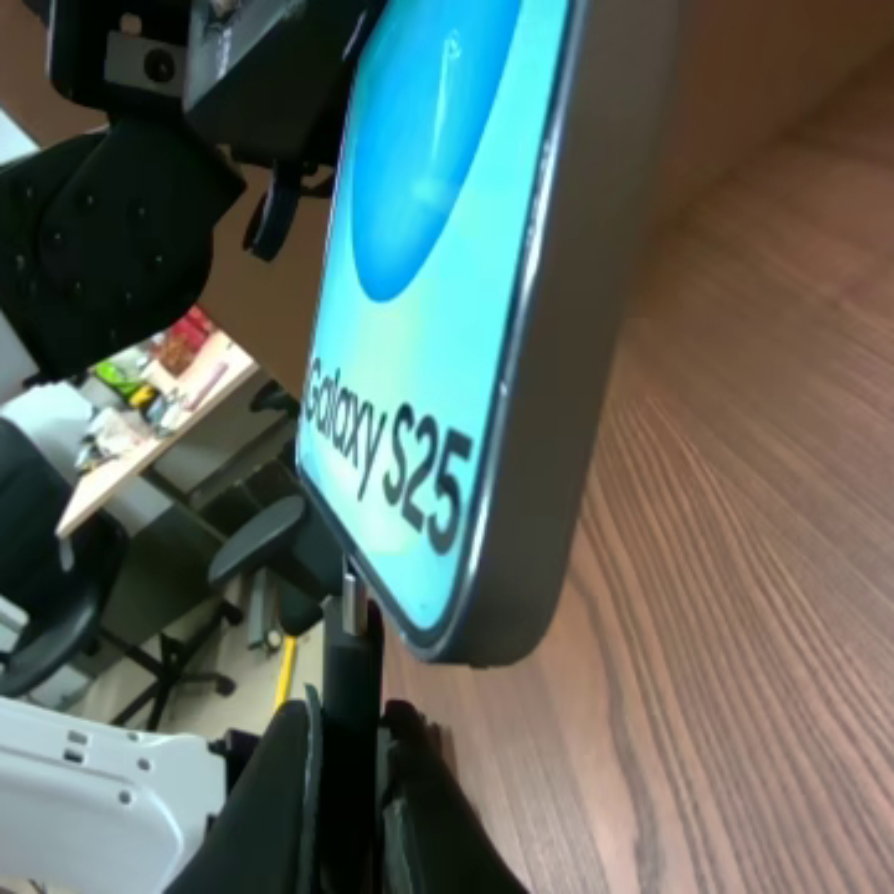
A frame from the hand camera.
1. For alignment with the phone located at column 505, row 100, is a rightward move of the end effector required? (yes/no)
yes
